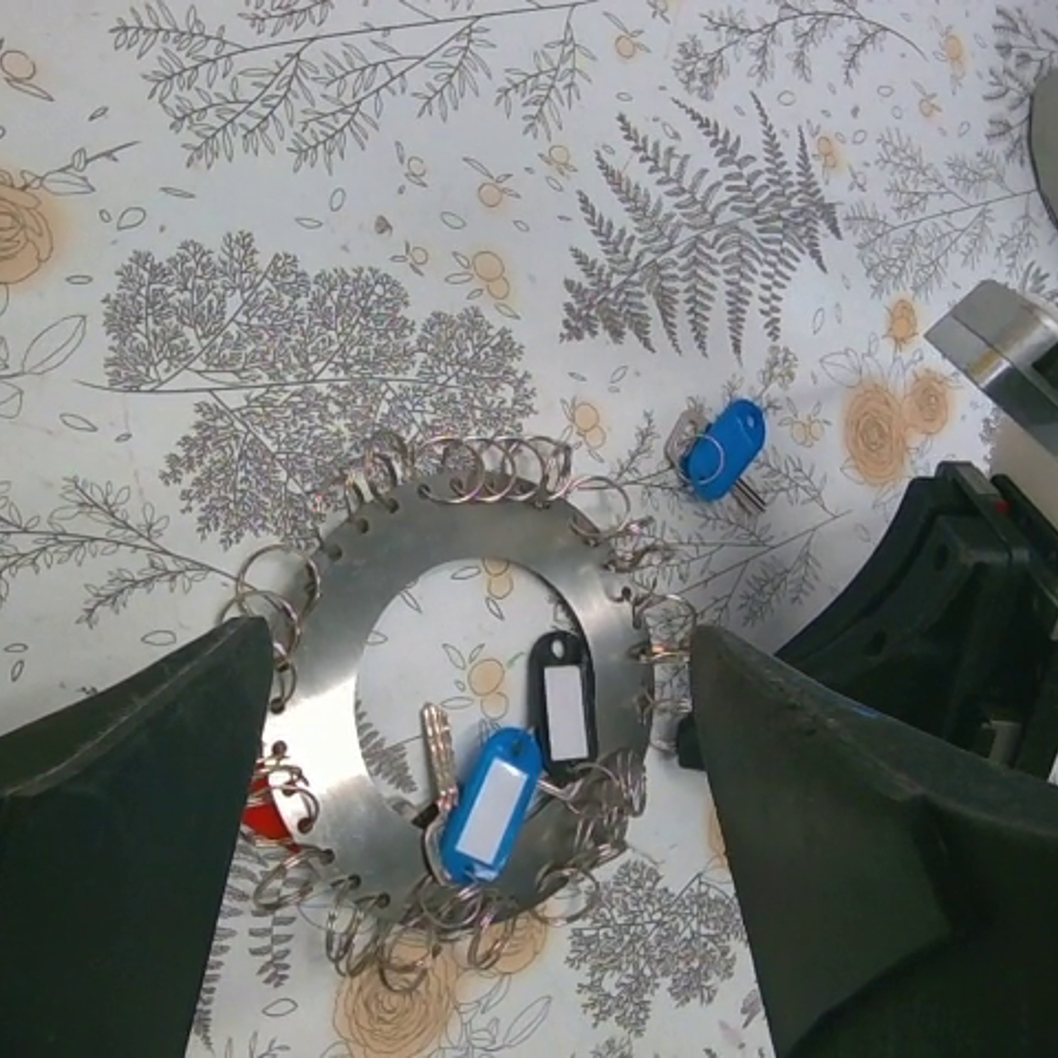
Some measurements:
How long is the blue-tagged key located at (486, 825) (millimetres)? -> 49 mm.
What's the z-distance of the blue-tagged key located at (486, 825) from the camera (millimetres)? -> 260 mm.
